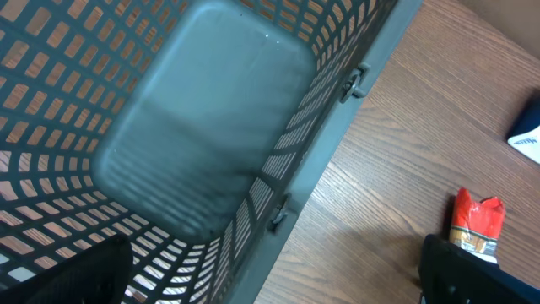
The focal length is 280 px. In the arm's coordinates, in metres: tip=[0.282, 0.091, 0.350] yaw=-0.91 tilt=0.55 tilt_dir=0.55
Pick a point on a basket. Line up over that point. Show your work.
Basket: pixel (180, 101)
Spot straight below the gripper: (259, 209)
Gap right in the image ≈ -0.121 m
Gap up in the image ≈ 0.145 m
Image right, in the arm's axes = (cos(yaw), sin(yaw)) = (cos(-0.91), sin(-0.91)) = (0.614, -0.790)
Image up, in the arm's axes = (-sin(yaw), cos(yaw)) = (0.790, 0.614)
Move = gap right · image right + gap up · image up = -0.121 · (0.614, -0.790) + 0.145 · (0.790, 0.614) = (0.040, 0.185) m
New position = tip + move = (0.282, 0.091) + (0.040, 0.185) = (0.322, 0.276) m
Distance to move = √(0.040² + 0.185²) = 0.189 m
Lined up already (within 0.02 m)? 0.189 ≥ 0.02, so no
